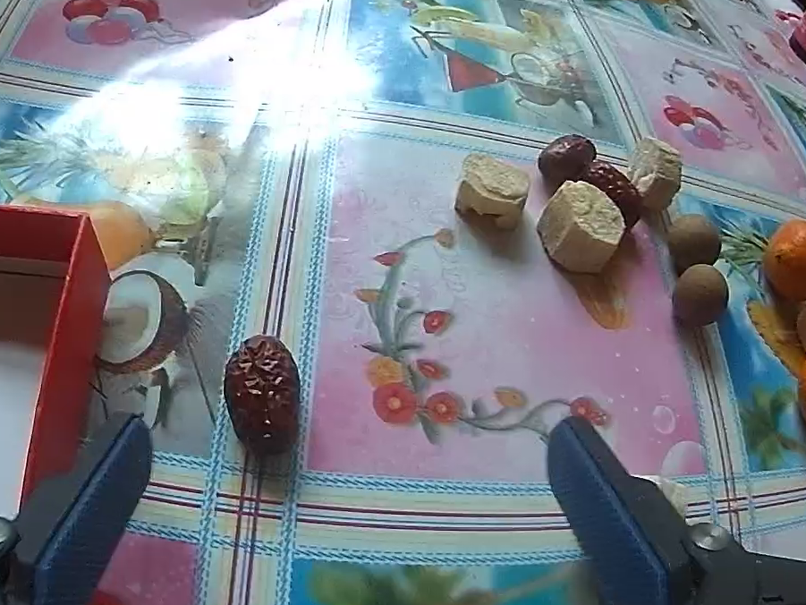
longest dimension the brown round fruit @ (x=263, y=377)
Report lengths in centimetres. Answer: Approximately 3.0 cm.
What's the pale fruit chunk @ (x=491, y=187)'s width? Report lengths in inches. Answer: Around 0.9 in across.
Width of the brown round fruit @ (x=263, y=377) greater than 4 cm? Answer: no
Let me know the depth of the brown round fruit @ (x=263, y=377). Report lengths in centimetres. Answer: I'd say 12.9 cm.
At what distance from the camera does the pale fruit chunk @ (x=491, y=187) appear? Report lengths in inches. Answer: 6.9 in.
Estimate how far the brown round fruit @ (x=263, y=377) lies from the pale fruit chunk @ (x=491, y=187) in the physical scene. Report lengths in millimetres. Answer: Estimated: 98 mm.
